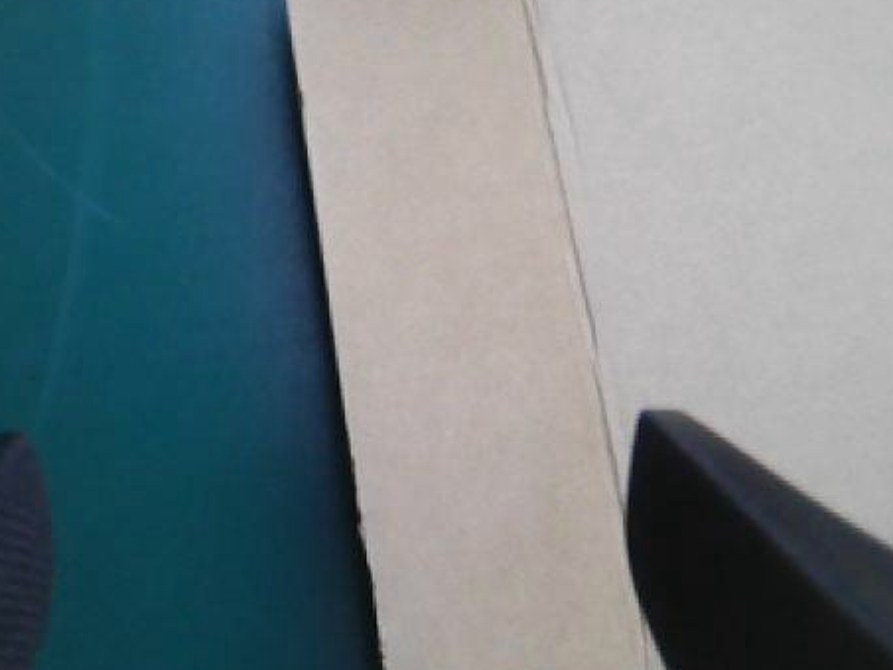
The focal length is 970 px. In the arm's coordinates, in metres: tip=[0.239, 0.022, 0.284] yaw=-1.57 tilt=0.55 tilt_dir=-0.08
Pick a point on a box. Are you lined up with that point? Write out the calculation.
Box: at (631, 64)
Going straight down, the gripper lands at: (304, 447)
Offset right in the image ≈ 0.126 m
Offset up in the image ≈ 0.137 m
Image right, in the arm's axes = (cos(yaw), sin(yaw)) = (cos(-1.57), sin(-1.57)) = (0.001, -1.000)
Image up, in the arm's axes = (-sin(yaw), cos(yaw)) = (1.000, 0.001)
Move = offset right * image right + offset up * image up = 0.126 * (0.001, -1.000) + 0.137 * (1.000, 0.001) = (0.137, -0.126) m
New position = tip + move = (0.239, 0.022) + (0.137, -0.126) = (0.376, -0.104) m
Length of the move = sqrt(0.137^2 + (-0.126)^2) = 0.186 m
Lined up (within 0.02 m)? 0.186 >= 0.02, so no
